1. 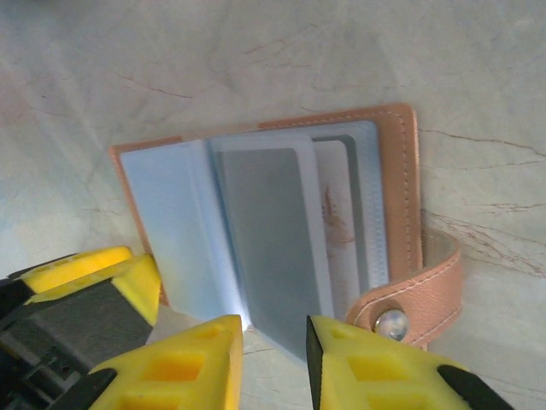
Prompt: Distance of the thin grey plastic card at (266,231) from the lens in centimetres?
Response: Looking through the camera, the thin grey plastic card at (266,231) is about 13.0 cm away.

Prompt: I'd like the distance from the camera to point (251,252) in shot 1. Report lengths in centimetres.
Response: Relative to the camera, point (251,252) in shot 1 sits at a depth of 14.2 cm.

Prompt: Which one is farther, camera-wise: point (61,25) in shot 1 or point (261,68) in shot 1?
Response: Of the two, point (61,25) in shot 1 and point (261,68) in shot 1, the farther is point (61,25) in shot 1.

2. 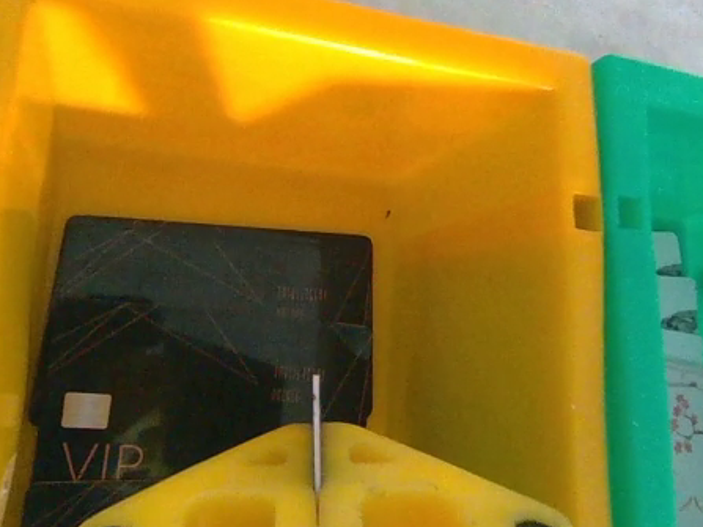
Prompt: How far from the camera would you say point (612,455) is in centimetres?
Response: Point (612,455) sits 12.0 cm from the camera.

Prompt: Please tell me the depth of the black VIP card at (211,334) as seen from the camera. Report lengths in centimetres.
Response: Judging by eye, the black VIP card at (211,334) is 16.5 cm from the camera.

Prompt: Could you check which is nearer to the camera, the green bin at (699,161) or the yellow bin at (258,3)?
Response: When the green bin at (699,161) and the yellow bin at (258,3) are compared by distance to the camera, the closer is the yellow bin.

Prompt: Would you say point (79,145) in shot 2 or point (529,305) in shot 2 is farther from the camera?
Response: Checking point (79,145) in shot 2 against point (529,305) in shot 2, the farther from the camera turns out to be point (79,145) in shot 2.

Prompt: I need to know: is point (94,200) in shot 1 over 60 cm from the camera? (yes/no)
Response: no

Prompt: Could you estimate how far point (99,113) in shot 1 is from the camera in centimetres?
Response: Point (99,113) in shot 1 lies at roughly 20.0 cm from the camera.

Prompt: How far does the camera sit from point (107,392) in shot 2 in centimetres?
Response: The z-distance from the camera to point (107,392) in shot 2 is 15.4 cm.

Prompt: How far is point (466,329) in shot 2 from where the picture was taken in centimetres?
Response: The camera depth at point (466,329) in shot 2 is 15.2 cm.

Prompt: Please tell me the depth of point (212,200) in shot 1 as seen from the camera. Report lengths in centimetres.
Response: The depth of point (212,200) in shot 1 is 14.6 cm.

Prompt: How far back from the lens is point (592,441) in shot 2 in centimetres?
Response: Measured from the camera, point (592,441) in shot 2 is 12.0 cm away.

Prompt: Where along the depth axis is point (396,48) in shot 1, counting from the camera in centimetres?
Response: The camera depth at point (396,48) in shot 1 is 9.9 cm.

